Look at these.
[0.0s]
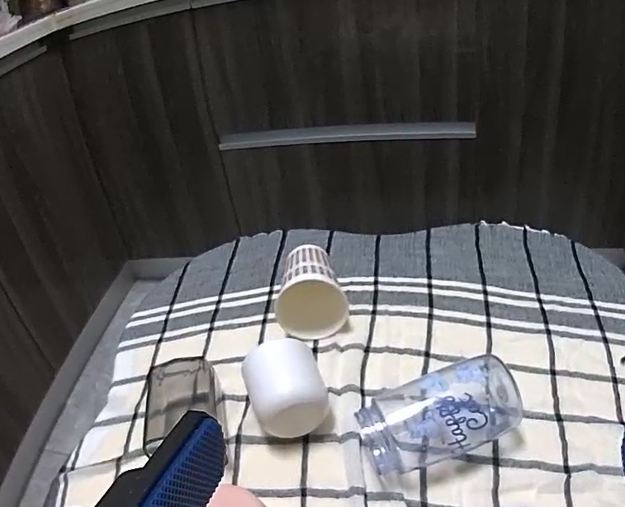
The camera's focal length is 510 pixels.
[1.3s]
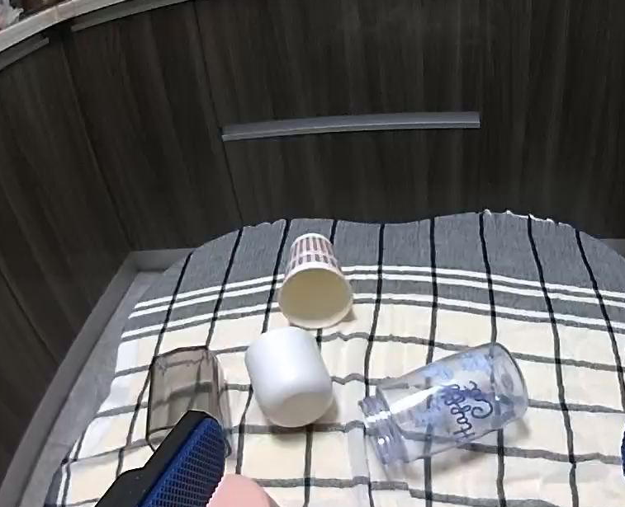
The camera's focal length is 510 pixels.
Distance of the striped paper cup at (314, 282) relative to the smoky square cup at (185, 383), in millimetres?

approximately 159 mm

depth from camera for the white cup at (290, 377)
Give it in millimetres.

approximately 395 mm

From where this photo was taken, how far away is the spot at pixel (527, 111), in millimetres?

approximately 978 mm

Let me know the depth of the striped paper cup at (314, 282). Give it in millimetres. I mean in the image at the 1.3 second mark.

approximately 493 mm

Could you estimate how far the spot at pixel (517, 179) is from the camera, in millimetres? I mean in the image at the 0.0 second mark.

approximately 1069 mm

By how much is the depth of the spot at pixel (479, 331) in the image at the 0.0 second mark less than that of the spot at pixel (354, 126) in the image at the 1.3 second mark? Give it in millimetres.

604 mm

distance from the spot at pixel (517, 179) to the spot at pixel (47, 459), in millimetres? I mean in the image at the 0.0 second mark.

approximately 1273 mm

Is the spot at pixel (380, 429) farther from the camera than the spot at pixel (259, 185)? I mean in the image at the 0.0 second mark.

no

